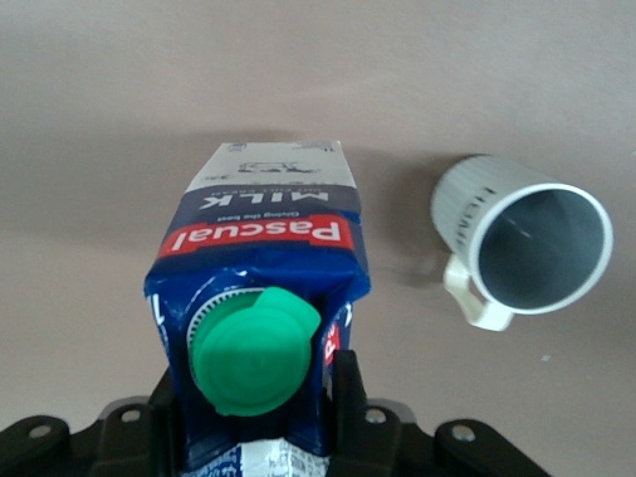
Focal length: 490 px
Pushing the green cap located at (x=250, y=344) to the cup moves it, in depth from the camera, farther
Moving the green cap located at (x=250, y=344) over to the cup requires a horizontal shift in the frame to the right.
